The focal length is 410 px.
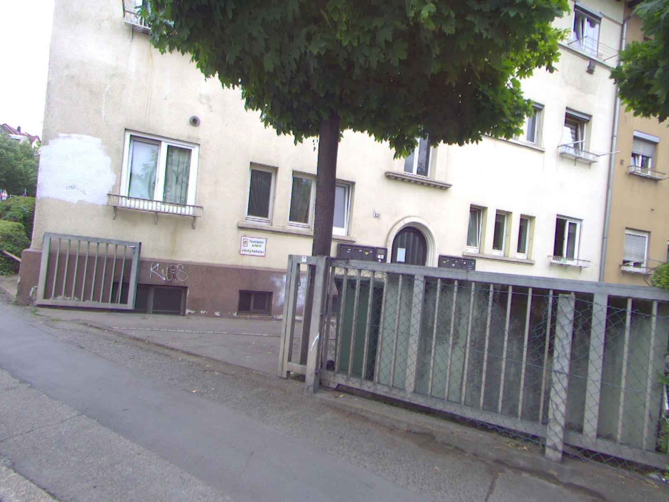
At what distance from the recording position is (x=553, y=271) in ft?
37.3

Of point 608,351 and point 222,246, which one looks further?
point 222,246

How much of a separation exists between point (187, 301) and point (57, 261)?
205 cm

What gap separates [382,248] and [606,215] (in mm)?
7799

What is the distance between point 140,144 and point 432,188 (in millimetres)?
6193

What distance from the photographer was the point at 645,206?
1284cm

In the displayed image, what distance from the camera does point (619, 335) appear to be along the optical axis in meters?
2.79

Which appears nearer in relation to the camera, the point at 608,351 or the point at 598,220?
the point at 608,351

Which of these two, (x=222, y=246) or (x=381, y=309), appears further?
(x=222, y=246)

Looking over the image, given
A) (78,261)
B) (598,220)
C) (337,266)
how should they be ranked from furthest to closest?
(598,220)
(78,261)
(337,266)

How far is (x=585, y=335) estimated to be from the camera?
9.50ft

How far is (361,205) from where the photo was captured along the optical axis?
29.5 ft

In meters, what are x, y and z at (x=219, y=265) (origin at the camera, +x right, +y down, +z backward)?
(-2.14, 0.27, -7.77)

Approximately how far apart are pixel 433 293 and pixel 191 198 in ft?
18.2

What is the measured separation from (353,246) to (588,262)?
24.9 ft

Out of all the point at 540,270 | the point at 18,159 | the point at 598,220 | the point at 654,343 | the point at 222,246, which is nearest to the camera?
the point at 654,343

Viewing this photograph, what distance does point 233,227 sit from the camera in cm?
791

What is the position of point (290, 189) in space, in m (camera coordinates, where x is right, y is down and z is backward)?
(-0.87, -1.18, -8.36)

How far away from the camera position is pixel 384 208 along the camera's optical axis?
9212mm

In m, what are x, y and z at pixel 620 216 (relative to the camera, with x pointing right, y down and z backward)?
(8.80, -1.03, -12.43)

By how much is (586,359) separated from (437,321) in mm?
1099

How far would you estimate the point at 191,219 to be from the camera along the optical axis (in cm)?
760

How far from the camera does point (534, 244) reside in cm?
1107
